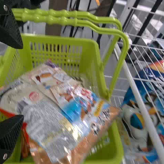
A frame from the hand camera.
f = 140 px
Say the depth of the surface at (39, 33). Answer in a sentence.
The z-distance from the camera to the surface at (39, 33) is 205.4 cm.

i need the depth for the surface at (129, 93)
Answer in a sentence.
Seen from the camera, the surface at (129, 93) lies at a depth of 50.1 cm.

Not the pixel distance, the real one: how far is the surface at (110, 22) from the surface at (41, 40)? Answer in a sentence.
From the surface at (110, 22) to the surface at (41, 40) it is 23.3 cm.

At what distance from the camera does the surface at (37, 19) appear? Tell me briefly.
The surface at (37, 19) is at a depth of 18.8 cm.

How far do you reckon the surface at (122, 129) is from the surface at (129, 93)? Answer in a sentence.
The actual distance between the surface at (122, 129) and the surface at (129, 93) is close to 12.9 cm.

